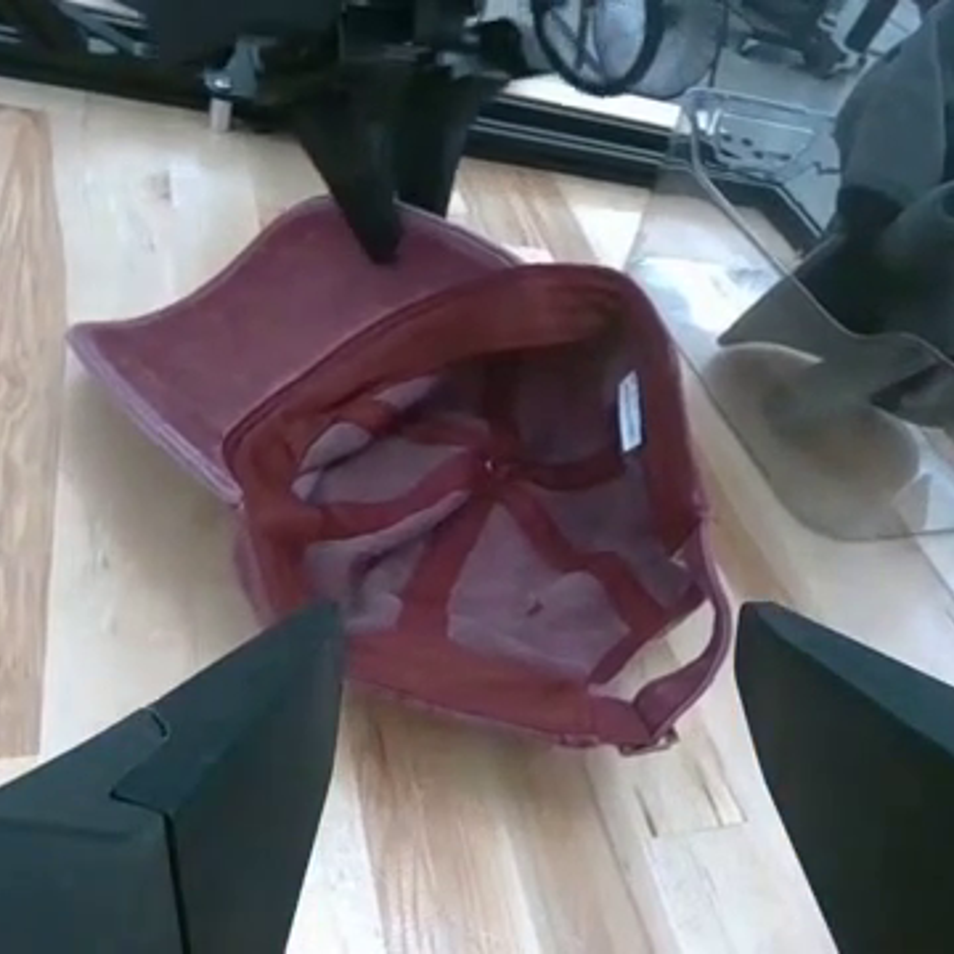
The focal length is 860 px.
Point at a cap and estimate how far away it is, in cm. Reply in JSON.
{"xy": [457, 504], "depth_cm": 33.7}
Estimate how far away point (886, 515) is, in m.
0.44
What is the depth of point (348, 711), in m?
0.27
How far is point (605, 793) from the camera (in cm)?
28.1
